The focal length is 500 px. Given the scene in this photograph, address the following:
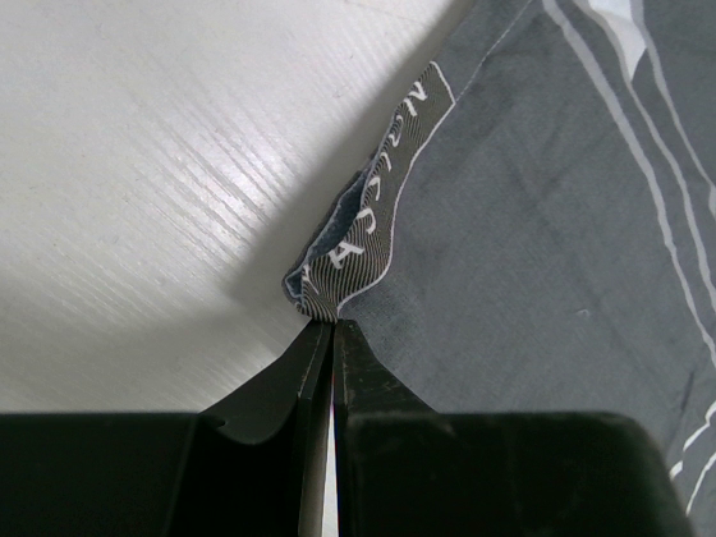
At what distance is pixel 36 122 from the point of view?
11.4 cm

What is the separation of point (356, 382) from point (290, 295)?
0.212 feet

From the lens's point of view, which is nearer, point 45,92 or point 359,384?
point 359,384

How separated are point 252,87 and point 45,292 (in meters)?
0.08

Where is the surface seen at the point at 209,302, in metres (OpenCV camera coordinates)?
(-0.042, 0.010, 0.141)

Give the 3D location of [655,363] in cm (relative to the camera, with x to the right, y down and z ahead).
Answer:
(17.1, 5.5, 28.7)

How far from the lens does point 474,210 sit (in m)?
0.19

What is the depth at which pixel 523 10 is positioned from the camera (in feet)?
0.61

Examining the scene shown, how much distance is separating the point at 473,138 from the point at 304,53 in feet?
0.23

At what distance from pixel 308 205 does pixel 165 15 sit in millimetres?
63

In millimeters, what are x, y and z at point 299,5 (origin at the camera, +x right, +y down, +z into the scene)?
(-17, -78, 147)

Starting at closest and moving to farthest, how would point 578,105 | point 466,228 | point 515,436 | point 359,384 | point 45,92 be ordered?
point 515,436 < point 359,384 < point 45,92 < point 466,228 < point 578,105

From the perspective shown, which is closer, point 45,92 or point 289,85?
point 45,92

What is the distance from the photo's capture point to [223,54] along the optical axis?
0.14 meters

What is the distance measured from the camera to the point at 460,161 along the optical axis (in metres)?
0.18

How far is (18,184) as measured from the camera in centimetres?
11.3

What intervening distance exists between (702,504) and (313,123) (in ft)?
1.28

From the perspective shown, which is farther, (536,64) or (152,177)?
(536,64)

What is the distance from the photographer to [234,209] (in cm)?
14.3

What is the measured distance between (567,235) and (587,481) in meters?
0.21

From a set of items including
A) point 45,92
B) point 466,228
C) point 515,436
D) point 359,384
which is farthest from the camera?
point 466,228

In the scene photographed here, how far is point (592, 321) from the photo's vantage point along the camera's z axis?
9.69 inches

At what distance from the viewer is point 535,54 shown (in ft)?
0.63
